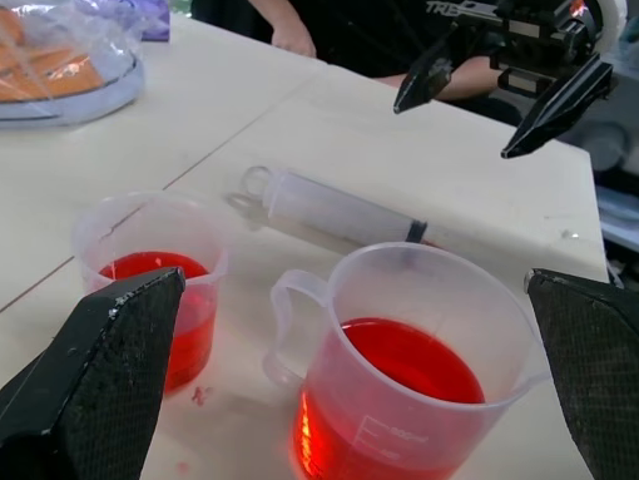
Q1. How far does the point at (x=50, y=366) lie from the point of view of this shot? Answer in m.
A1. around 0.062 metres

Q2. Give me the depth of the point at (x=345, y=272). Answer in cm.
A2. around 22.5 centimetres

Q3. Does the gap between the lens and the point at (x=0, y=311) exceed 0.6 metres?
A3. no

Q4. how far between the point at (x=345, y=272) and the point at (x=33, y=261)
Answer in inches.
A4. around 8.5 inches

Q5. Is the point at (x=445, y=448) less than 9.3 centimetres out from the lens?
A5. no

